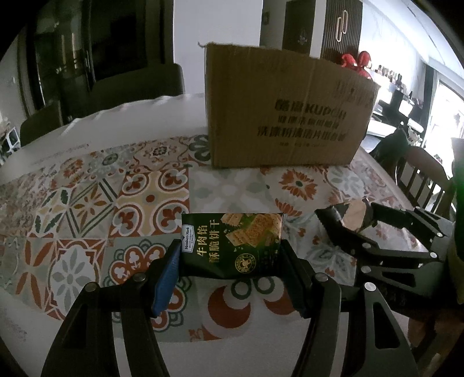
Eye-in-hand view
**Give the green packet's coordinates in the camera frame, in millimeters, with axes x forward, y left, z up.**
(110, 5, -31)

